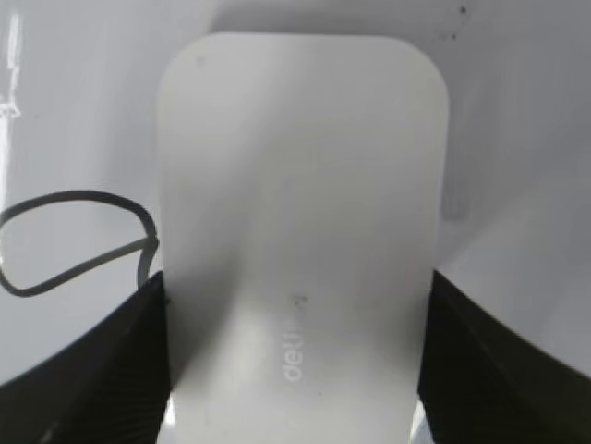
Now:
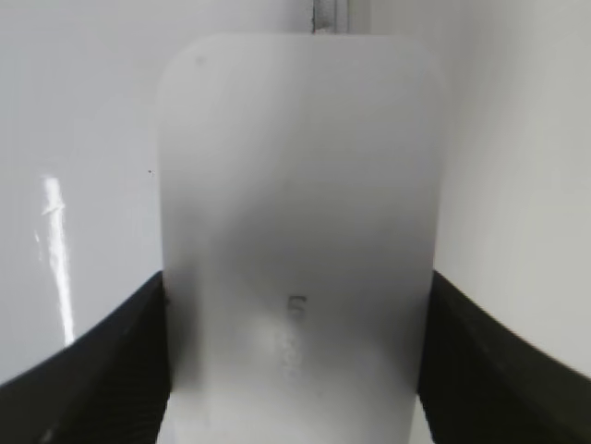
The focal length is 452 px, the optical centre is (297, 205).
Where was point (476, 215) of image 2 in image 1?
out of view
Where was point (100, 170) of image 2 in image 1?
out of view
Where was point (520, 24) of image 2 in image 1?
out of view
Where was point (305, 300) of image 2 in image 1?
moved
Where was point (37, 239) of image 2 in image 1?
[128, 75]
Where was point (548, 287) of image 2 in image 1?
out of view
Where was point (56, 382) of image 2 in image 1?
on the gripper
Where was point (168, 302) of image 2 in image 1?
on the gripper
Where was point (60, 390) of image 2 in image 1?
on the gripper
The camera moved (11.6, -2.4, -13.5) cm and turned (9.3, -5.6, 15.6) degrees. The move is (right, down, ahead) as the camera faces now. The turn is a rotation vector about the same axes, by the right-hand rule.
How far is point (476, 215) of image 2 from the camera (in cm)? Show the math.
In image 1: out of view, so can't triangulate
Depth ≈ 25.6 cm
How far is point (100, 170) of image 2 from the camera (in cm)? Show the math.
In image 1: out of view, so can't triangulate
Depth ≈ 26.7 cm
